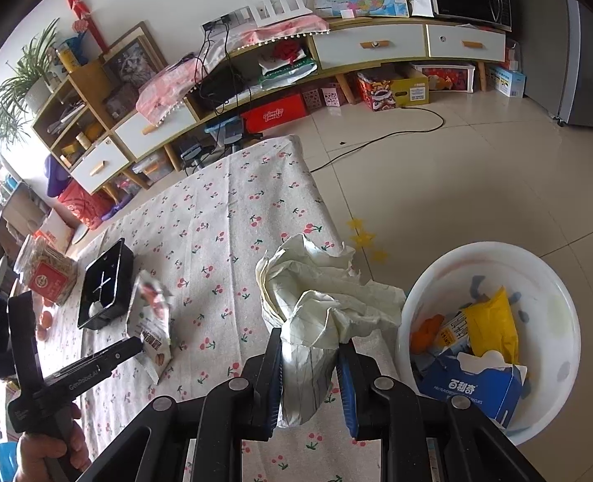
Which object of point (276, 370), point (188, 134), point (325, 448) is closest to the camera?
point (276, 370)

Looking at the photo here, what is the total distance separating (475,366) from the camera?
0.587ft

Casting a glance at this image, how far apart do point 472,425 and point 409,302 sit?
156 millimetres

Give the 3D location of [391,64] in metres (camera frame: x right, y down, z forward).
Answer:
(0.430, -0.869, 0.954)

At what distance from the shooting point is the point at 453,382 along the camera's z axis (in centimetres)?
17.8

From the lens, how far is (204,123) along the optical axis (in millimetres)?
1051

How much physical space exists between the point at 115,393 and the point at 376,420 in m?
0.317

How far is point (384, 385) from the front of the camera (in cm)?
6.8

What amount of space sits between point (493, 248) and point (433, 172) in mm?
572

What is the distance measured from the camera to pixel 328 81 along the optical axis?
3.248 ft

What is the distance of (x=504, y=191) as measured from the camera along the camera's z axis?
557 mm

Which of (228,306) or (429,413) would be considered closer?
(429,413)

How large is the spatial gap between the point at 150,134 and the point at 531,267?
128.0 cm

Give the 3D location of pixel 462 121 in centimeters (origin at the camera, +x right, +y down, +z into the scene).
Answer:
(64.4, -50.1, 78.5)

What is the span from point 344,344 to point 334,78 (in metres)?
1.170

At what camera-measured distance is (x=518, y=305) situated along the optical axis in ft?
0.683

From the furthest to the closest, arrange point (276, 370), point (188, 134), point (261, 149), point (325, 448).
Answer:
point (188, 134) → point (261, 149) → point (325, 448) → point (276, 370)

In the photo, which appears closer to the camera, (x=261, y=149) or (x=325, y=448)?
(x=325, y=448)

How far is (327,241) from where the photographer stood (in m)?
0.245

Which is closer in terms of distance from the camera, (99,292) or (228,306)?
(228,306)

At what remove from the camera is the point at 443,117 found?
2.707 feet

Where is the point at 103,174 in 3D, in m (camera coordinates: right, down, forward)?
(-0.988, -0.371, 1.011)

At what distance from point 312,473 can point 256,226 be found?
0.791 feet
